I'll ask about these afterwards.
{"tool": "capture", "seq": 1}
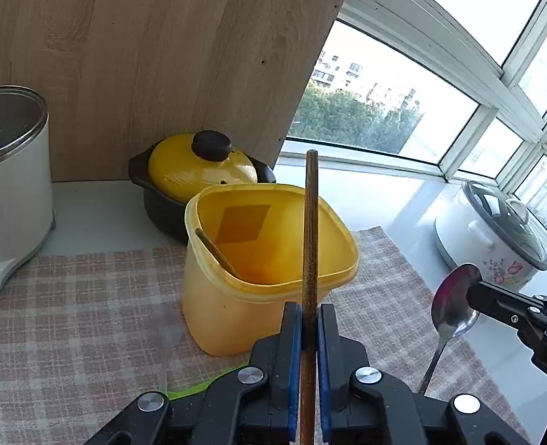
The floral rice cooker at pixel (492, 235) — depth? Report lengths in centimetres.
About 49.0 centimeters from the camera.
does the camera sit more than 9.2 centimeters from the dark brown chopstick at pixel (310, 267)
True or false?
True.
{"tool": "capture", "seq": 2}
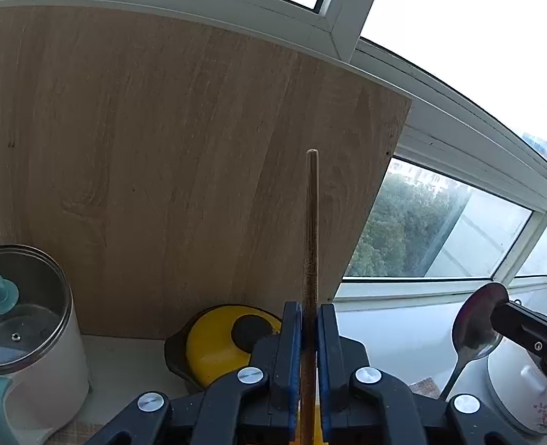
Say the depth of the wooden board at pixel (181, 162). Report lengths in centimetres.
It's about 33.2 centimeters away.
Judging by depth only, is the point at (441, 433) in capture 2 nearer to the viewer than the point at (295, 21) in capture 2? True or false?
True.
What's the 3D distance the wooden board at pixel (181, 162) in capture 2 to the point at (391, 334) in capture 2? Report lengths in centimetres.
roughly 51.5 centimeters
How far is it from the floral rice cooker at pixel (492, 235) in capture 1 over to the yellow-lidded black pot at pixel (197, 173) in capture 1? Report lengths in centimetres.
It's about 51.3 centimeters.
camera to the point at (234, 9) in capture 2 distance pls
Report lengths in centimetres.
29.0 centimeters from the camera.
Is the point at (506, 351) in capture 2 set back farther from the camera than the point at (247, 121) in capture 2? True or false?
True.
